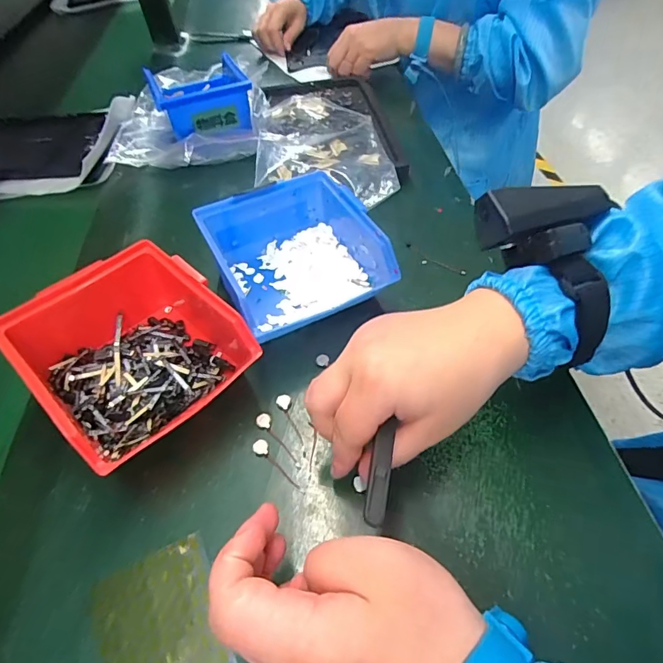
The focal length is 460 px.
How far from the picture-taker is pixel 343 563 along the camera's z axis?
18.7 cm

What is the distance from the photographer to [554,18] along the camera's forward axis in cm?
54.7

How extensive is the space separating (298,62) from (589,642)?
0.778 meters

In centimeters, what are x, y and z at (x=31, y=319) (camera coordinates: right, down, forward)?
(-20.2, -0.8, 31.1)

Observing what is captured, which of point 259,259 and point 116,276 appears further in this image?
point 259,259

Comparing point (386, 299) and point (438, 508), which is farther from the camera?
point (386, 299)

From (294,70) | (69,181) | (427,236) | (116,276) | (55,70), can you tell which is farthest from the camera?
(55,70)

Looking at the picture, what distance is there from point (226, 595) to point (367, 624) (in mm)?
55

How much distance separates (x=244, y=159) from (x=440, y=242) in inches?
10.49

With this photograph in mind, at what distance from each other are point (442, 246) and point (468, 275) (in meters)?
0.043

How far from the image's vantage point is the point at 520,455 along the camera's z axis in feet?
0.963

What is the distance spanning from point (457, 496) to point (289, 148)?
40.4 centimetres

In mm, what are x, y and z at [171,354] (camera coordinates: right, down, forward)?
(-118, 17, 340)

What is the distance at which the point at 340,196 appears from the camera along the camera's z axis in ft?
1.269

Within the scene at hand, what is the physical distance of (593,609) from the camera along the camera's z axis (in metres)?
0.238

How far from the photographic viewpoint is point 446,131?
0.746m

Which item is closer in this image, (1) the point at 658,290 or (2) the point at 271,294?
(1) the point at 658,290

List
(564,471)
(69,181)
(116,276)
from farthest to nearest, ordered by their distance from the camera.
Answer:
(69,181), (116,276), (564,471)

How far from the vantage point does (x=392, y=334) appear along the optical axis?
25.2 cm

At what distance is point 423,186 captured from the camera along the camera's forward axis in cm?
48.2

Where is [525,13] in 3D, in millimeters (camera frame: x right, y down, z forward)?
(231, -379, 550)

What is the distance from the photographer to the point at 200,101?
51.4 centimetres

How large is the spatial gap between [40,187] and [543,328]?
1.843 ft
